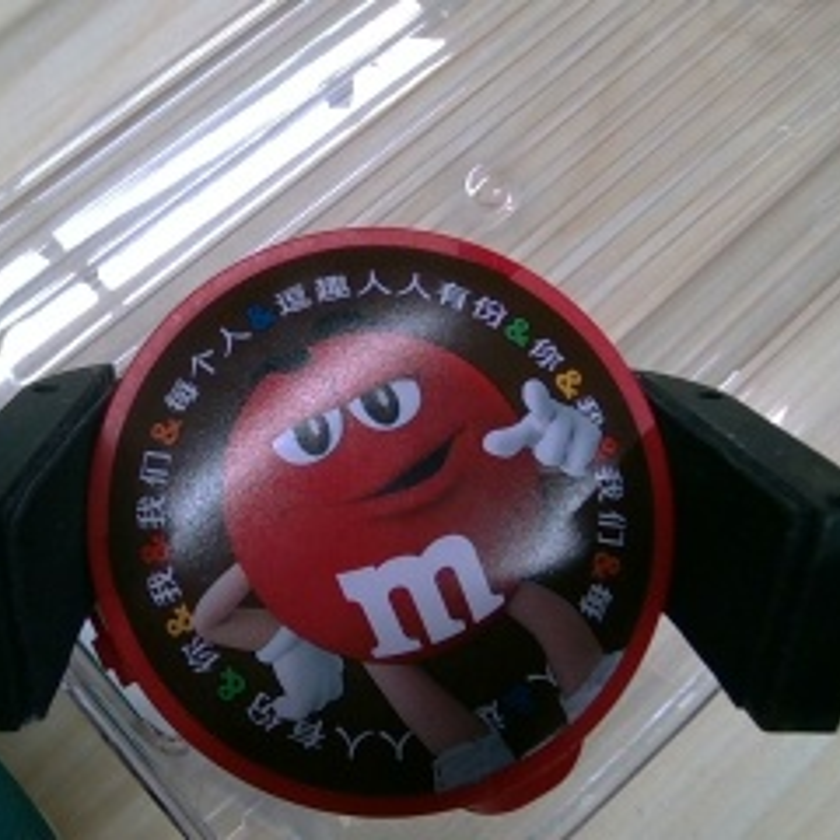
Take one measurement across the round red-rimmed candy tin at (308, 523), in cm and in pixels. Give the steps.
Physical size: about 5.8 cm
Edge pixels: (92, 523), (670, 523)
Size in pixels = 670 - 92 = 578 px
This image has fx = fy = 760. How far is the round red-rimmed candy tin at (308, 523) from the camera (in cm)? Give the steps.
Distance from the camera = focal length * physical size / size in pixels = 760 * 5.8 / 578 = 7.6 cm
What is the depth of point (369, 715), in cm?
7.1
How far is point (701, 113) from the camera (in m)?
0.199
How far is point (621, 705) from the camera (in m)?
0.177
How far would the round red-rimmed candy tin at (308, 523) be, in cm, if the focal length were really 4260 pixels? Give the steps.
Distance from the camera = focal length * physical size / size in pixels = 4260 * 5.8 / 578 = 42.7 cm
